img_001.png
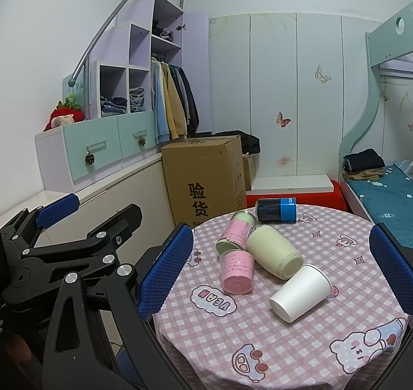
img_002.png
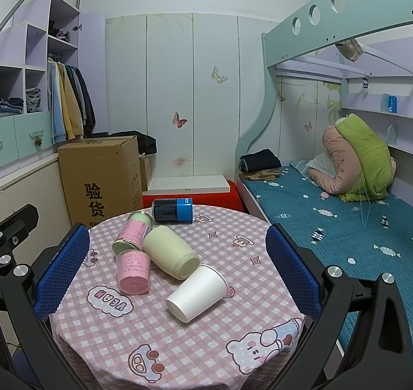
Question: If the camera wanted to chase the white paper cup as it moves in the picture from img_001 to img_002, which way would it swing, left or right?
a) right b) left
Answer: b

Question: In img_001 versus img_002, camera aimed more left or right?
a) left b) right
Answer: a

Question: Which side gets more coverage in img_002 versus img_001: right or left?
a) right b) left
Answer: a

